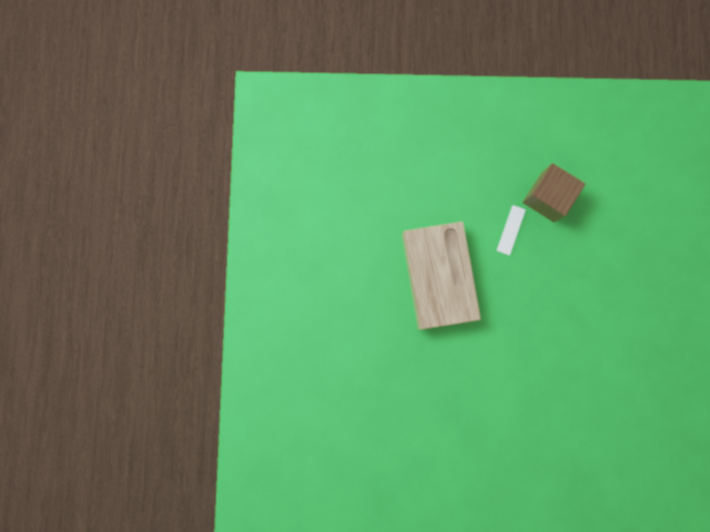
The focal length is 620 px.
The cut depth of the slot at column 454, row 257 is 0.8 cm.
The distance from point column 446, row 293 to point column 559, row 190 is 19.5 cm.
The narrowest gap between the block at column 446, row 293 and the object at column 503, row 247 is 4.4 cm.
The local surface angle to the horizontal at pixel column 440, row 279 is 0 degrees.
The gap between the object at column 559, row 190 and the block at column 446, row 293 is 9.1 cm.
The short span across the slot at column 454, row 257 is 1.7 cm.
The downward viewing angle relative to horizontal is 84 degrees.
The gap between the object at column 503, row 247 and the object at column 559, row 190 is 0.6 cm.
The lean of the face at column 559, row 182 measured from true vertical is 90 degrees.
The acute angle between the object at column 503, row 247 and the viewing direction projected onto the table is 24 degrees.
